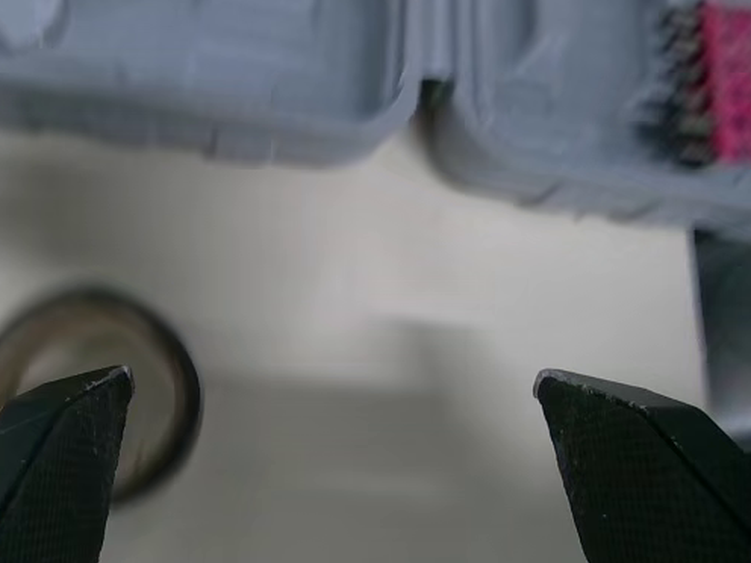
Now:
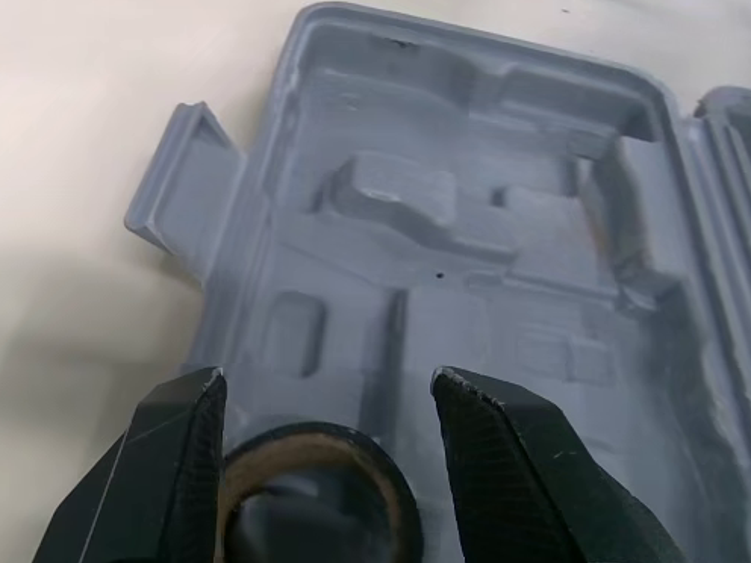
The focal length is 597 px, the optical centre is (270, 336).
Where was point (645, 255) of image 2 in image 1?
out of view
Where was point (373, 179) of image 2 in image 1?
out of view
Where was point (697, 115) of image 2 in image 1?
out of view
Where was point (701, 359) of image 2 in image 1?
out of view
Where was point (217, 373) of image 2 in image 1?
on the gripper
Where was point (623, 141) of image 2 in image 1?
out of view
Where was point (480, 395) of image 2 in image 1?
on the gripper
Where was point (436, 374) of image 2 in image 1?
on the gripper
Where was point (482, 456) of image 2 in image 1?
on the gripper
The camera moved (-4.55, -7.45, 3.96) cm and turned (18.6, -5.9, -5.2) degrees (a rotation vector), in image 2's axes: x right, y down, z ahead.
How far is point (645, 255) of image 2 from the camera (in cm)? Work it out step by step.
In image 1: out of view, so can't triangulate
Depth by eye ~ 15.1 cm
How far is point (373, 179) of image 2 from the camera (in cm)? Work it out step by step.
In image 1: out of view, so can't triangulate
Depth by eye ~ 15.2 cm
